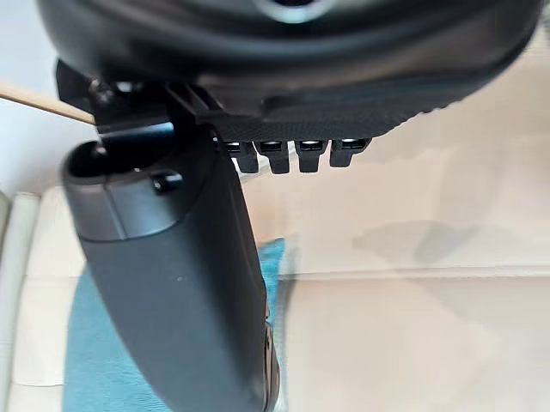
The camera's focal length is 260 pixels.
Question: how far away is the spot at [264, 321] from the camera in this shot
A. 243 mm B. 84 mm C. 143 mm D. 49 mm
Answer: B

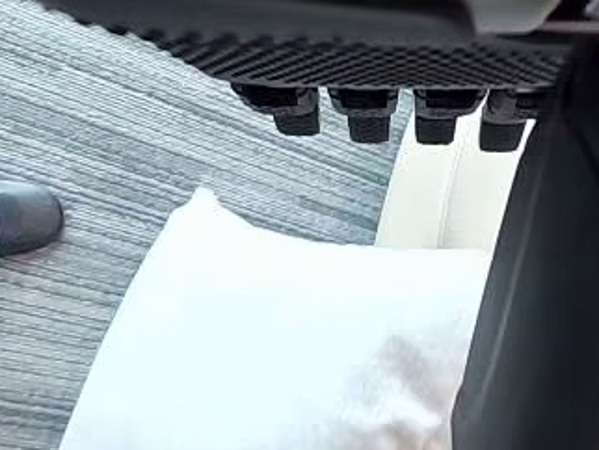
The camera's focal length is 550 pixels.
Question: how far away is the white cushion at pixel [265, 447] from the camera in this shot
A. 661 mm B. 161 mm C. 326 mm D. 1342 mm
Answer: C

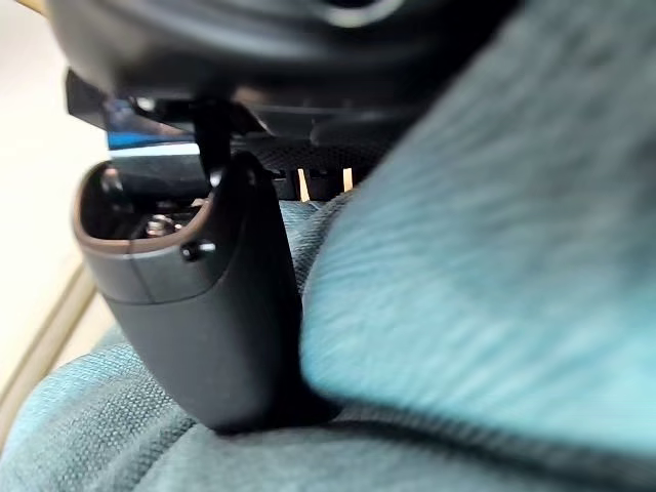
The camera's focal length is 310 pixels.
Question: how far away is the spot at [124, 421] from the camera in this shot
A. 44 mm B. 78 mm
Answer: B

